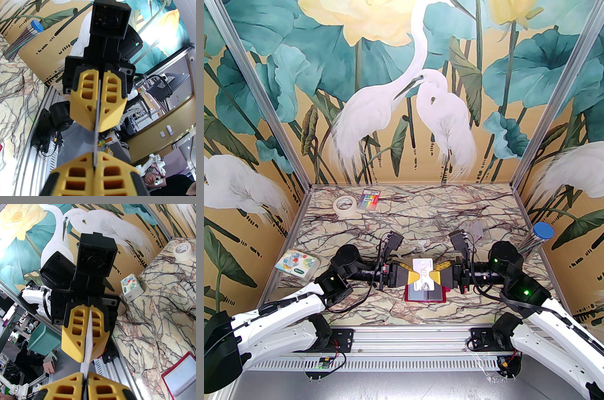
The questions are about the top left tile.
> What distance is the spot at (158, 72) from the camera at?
27.4 in
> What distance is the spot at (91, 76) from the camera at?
5.3 in
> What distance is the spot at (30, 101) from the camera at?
18.2 in
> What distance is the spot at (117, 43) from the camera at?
6.4 in
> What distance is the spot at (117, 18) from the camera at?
4.5 in
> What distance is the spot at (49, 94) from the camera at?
24.5 in
